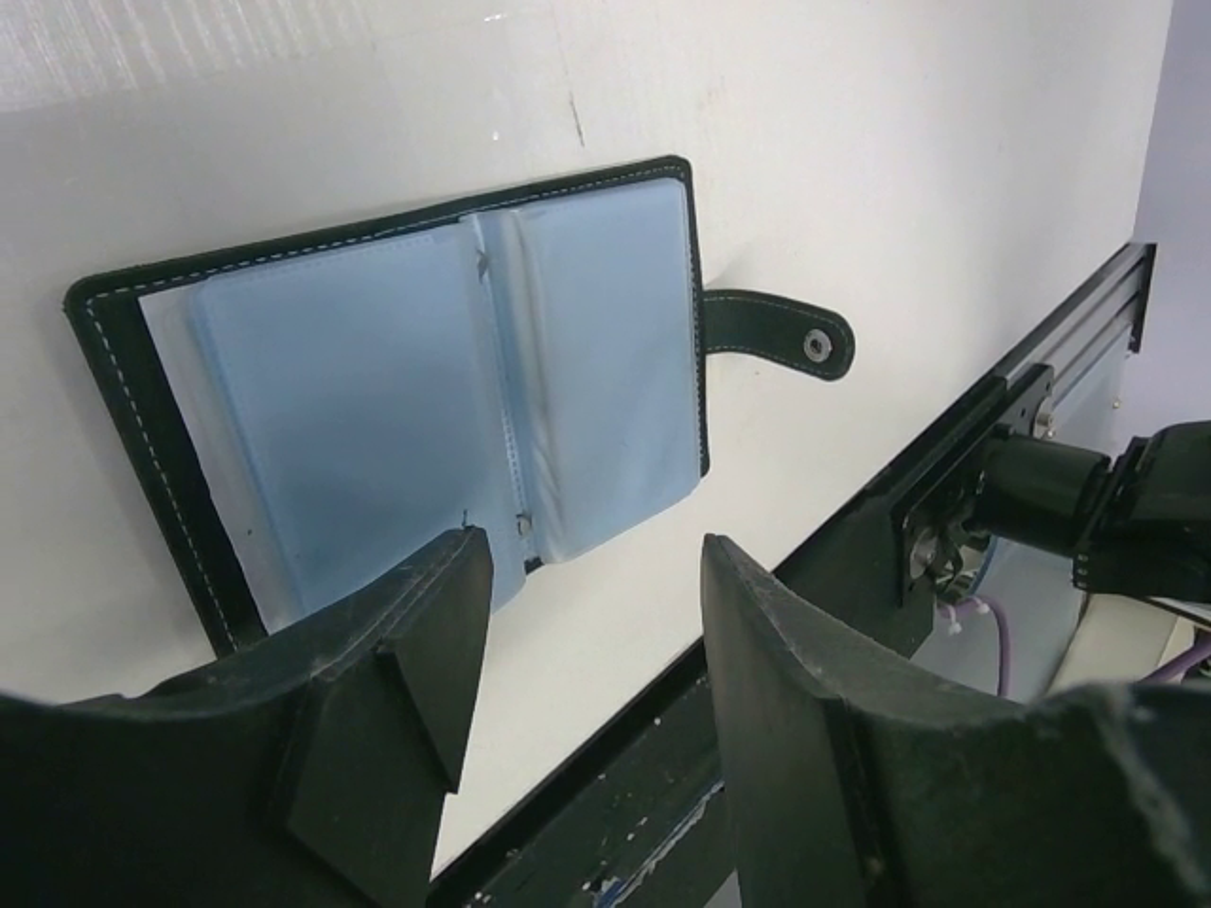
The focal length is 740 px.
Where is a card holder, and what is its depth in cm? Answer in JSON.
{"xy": [330, 398], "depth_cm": 15.0}
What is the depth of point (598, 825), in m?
0.275
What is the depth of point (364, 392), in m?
0.154
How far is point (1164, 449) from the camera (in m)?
0.367
